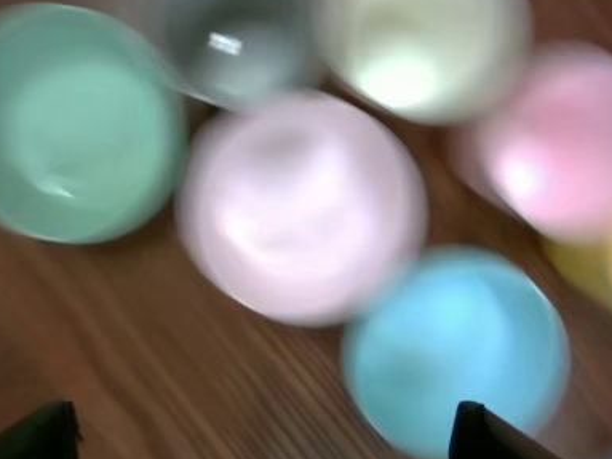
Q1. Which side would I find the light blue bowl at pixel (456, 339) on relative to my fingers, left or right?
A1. Right

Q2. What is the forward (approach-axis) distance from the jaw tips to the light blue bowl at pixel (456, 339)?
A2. About 20.1 cm

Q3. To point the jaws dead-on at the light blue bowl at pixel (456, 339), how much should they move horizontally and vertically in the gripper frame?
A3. 12.1 cm to the right, 13.0 cm down

